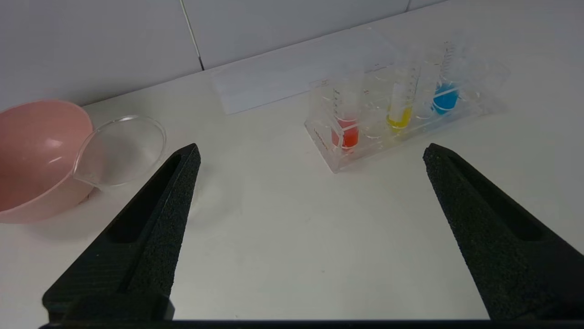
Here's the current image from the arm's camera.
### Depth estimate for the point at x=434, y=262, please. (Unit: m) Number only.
0.307

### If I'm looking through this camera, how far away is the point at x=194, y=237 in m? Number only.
0.328

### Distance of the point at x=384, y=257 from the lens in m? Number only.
0.311

